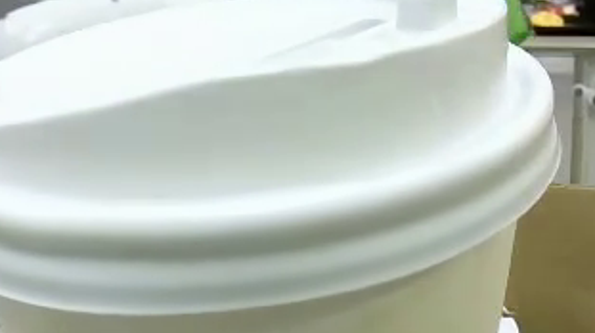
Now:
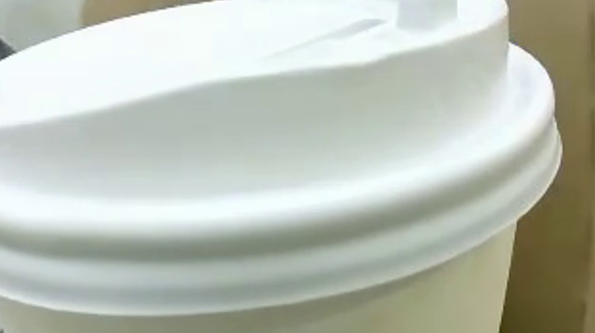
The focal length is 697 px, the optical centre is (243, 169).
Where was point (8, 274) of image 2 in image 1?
on the gripper
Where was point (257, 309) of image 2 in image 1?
on the gripper
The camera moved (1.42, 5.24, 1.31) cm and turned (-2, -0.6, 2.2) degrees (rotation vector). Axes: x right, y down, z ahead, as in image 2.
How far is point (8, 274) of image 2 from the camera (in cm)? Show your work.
Same point in image 1: it moves with the camera, so can't triangulate
Estimated depth ≈ 6.8 cm
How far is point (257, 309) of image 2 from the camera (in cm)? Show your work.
Same point in image 1: it moves with the camera, so can't triangulate
Estimated depth ≈ 6.4 cm
